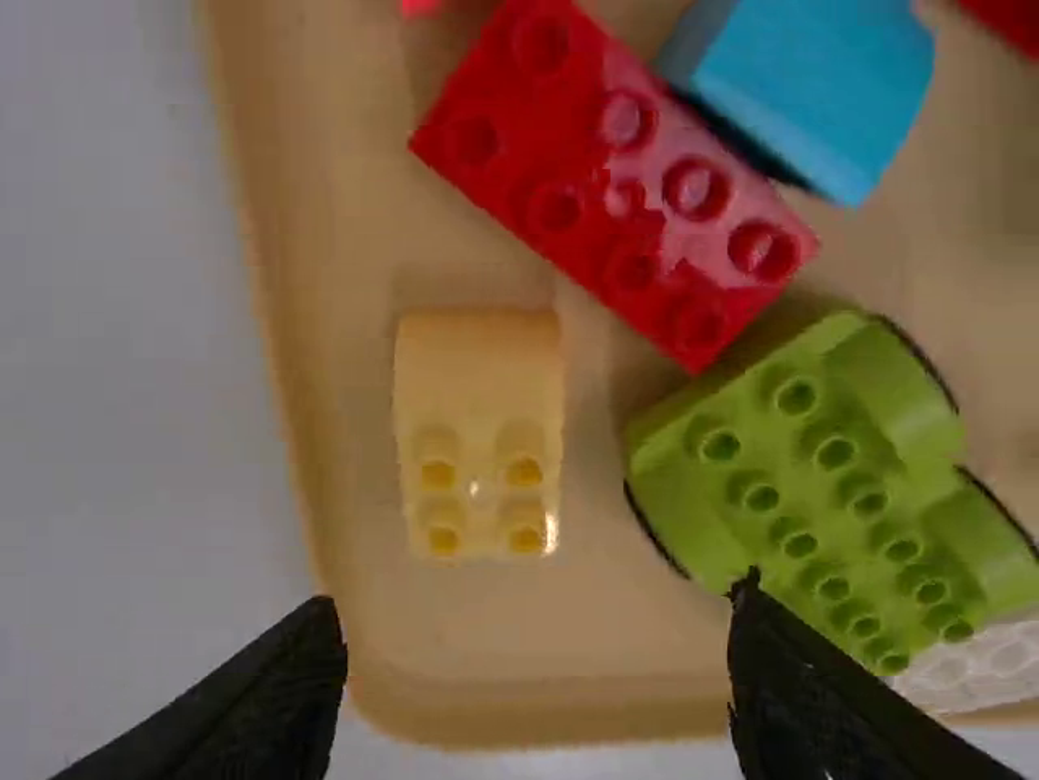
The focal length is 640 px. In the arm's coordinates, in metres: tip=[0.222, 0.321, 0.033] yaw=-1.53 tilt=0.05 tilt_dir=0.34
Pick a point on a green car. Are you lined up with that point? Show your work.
Green car: pixel (828, 496)
Going straight down, the gripper lands at: (538, 486)
Offset right in the picture ≈ 0.060 m
Offset up in the picture ≈ -0.001 m
Picture right, in the arm's axes = (cos(yaw), sin(yaw)) = (cos(-1.53), sin(-1.53)) = (0.041, -0.999)
Picture up, in the arm's axes = (-sin(yaw), cos(yaw)) = (0.999, 0.041)
Move = offset right × picture right + offset up × picture up = 0.060 × (0.041, -0.999) + (-0.001) × (0.999, 0.041) = (0.001, -0.060) m
Goal = tip + move = (0.222, 0.321) + (0.001, -0.060) = (0.223, 0.261) m
Length of the move = √(0.001² + (-0.060)²) = 0.060 m
Lined up (within 0.02 m)? 0.060 ≥ 0.02, so no
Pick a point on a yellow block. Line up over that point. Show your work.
Yellow block: pixel (481, 441)
Going straight down, the gripper lands at: (538, 486)
Offset right in the picture ≈ -0.012 m
Offset up in the picture ≈ 0.010 m
Picture right, in the arm's axes = (cos(yaw), sin(yaw)) = (cos(-1.53), sin(-1.53)) = (0.041, -0.999)
Picture up, in the arm's axes = (-sin(yaw), cos(yaw)) = (0.999, 0.041)
Move = offset right × picture right + offset up × picture up = -0.012 × (0.041, -0.999) + 0.010 × (0.999, 0.041) = (0.009, 0.012) m
Goal = tip + move = (0.222, 0.321) + (0.009, 0.012) = (0.231, 0.333) m
Length of the move = √(0.009² + 0.012²) = 0.015 m
Lined up before the move (within 0.02 m)? 0.015 < 0.02, so yes
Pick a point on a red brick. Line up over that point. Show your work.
Red brick: pixel (609, 179)
Going straight down, the gripper lands at: (538, 486)
Offset right in the picture ≈ 0.011 m
Offset up in the picture ≈ 0.061 m
Picture right, in the arm's axes = (cos(yaw), sin(yaw)) = (cos(-1.53), sin(-1.53)) = (0.041, -0.999)
Picture up, in the arm's axes = (-sin(yaw), cos(yaw)) = (0.999, 0.041)
Move = offset right × picture right + offset up × picture up = 0.011 × (0.041, -0.999) + 0.061 × (0.999, 0.041) = (0.061, -0.008) m
Goal = tip + move = (0.222, 0.321) + (0.061, -0.008) = (0.283, 0.313) m
Length of the move = √(0.061² + (-0.008)²) = 0.062 m
Lined up before the move (within 0.02 m)? 0.062 ≥ 0.02, so no
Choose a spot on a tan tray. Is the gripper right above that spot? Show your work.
Tan tray: pixel (554, 715)
Going straight down, the gripper lands at: (538, 486)
Offset right in the picture ≈ 0.004 m
Offset up in the picture ≈ -0.091 m
Picture right, in the arm's axes = (cos(yaw), sin(yaw)) = (cos(-1.53), sin(-1.53)) = (0.041, -0.999)
Picture up, in the arm's axes = (-sin(yaw), cos(yaw)) = (0.999, 0.041)
Move = offset right × picture right + offset up × picture up = 0.004 × (0.041, -0.999) + (-0.091) × (0.999, 0.041) = (-0.091, -0.008) m
Goal = tip + move = (0.222, 0.321) + (-0.091, -0.008) = (0.131, 0.313) m
Length of the move = √((-0.091)² + (-0.008)²) = 0.091 m
Lined up (within 0.02 m)? 0.091 ≥ 0.02, so no
